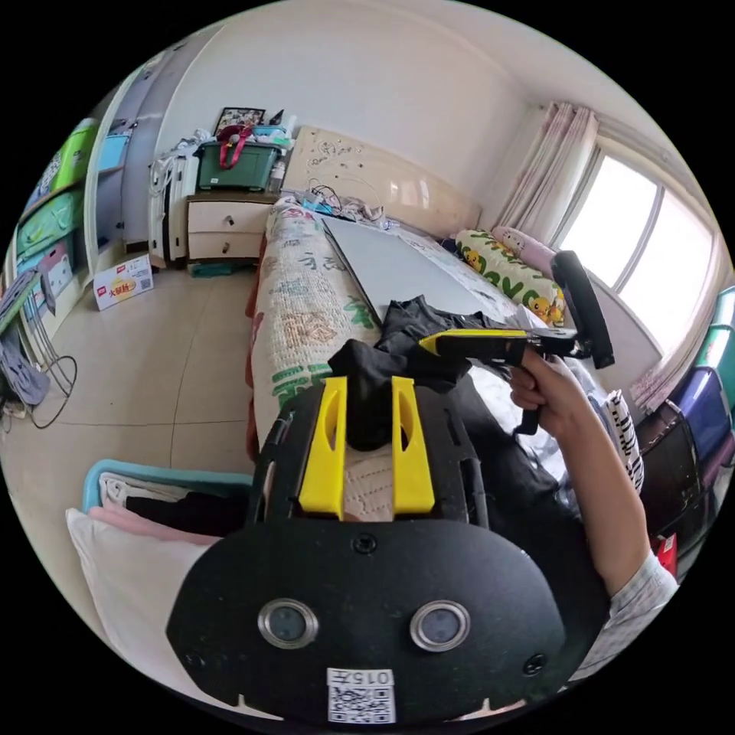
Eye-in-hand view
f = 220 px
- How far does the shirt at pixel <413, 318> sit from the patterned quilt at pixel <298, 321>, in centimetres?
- 20.4 cm
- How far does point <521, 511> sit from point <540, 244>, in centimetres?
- 211.6 cm
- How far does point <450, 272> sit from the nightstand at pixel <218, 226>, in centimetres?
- 147.8 cm
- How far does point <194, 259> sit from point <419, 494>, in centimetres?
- 181.9 cm
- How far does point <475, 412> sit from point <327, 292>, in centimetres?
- 35.5 cm
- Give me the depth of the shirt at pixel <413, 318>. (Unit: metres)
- 0.383 m
